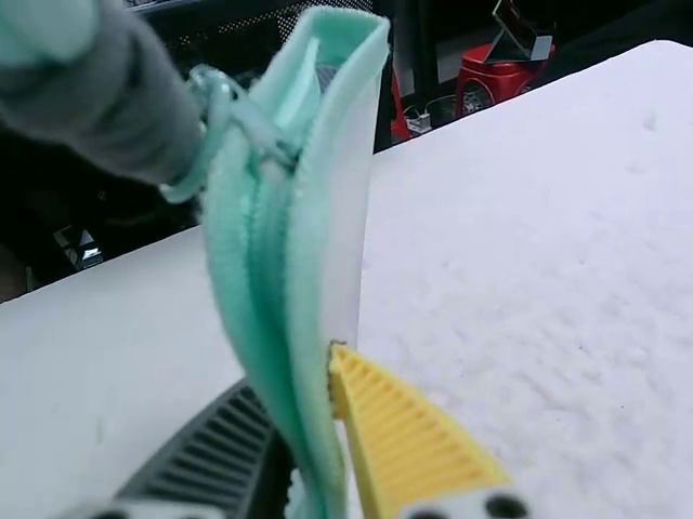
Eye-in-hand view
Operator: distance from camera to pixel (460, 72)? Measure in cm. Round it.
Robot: around 182 cm
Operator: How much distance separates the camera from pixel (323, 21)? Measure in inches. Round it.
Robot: around 7 in
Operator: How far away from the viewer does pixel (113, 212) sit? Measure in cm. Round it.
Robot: around 60 cm
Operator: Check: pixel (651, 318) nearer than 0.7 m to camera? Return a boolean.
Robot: true
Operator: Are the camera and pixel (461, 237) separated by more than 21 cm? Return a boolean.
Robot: true
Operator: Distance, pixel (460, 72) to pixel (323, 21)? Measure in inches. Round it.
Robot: around 70 in
